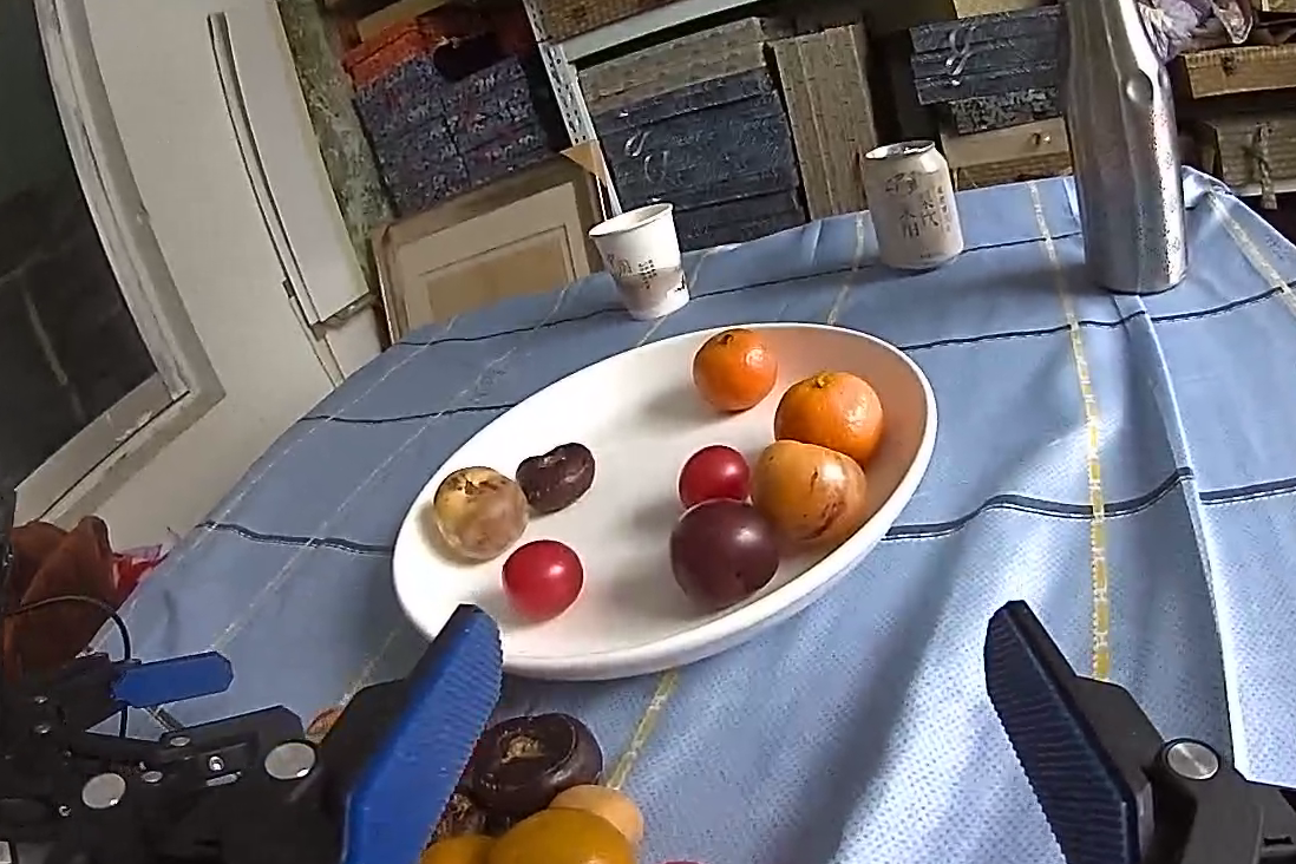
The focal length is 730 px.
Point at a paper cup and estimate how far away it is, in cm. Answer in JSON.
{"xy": [639, 246], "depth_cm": 57.2}
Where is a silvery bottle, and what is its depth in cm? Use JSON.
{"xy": [1118, 103], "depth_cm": 35.3}
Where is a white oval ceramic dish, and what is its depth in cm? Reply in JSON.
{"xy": [633, 406], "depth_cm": 42.6}
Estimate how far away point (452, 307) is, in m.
1.556
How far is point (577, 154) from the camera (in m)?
1.373
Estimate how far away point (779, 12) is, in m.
1.337
